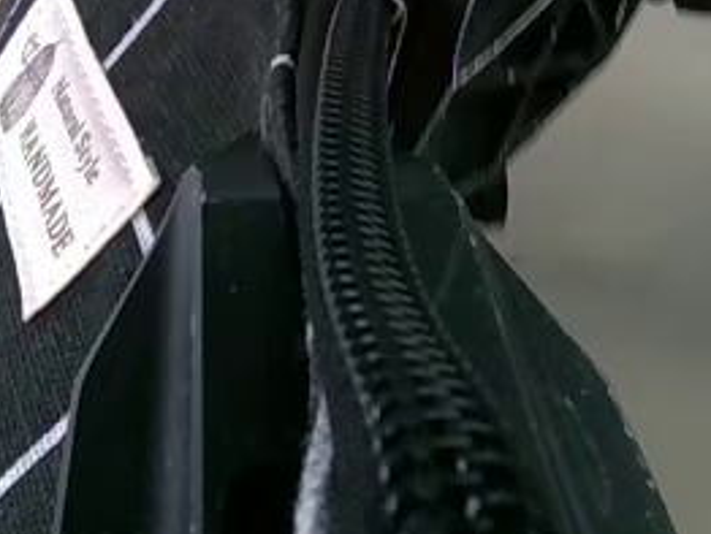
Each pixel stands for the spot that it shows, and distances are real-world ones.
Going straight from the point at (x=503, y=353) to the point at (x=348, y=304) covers ten millimetres.
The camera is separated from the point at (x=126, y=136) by one hundred thirty-two millimetres.
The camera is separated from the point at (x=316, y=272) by seventy-one millimetres.
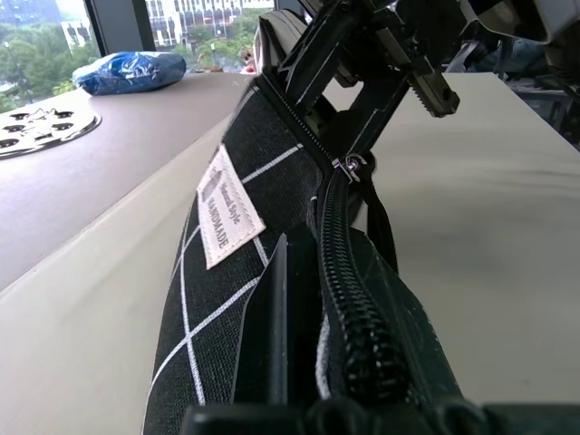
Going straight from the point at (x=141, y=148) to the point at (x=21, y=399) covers two hundred ninety-four millimetres.
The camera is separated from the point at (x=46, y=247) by two hundred forty-one millimetres.
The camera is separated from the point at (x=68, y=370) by one hundred sixty millimetres.
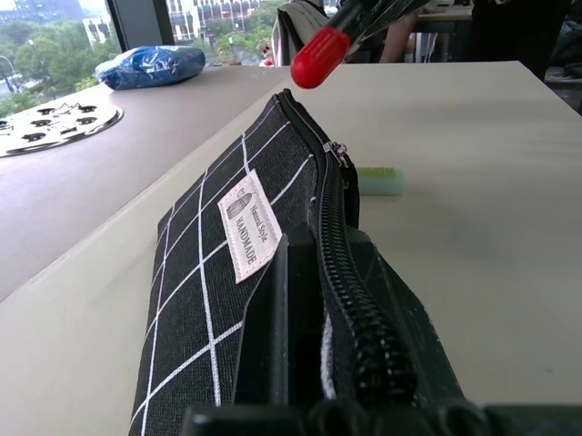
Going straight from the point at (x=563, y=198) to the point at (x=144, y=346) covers two hundred eighty millimetres.
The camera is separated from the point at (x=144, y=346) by one hundred sixty-six millimetres.
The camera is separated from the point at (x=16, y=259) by two hundred thirty-six millimetres.
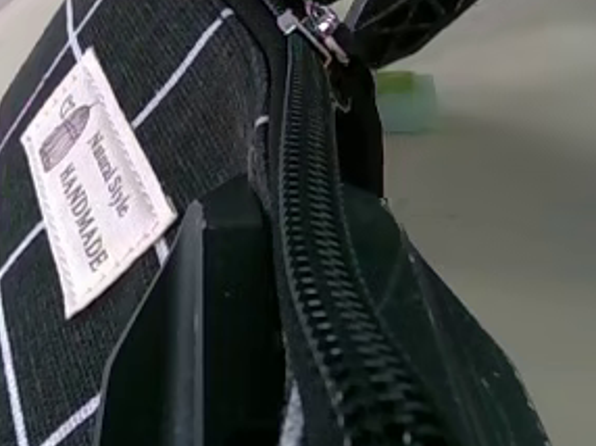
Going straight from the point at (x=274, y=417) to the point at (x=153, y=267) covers sixty-three millimetres.
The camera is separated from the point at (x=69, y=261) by one hundred forty-nine millimetres.
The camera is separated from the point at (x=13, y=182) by one hundred eighty-five millimetres.
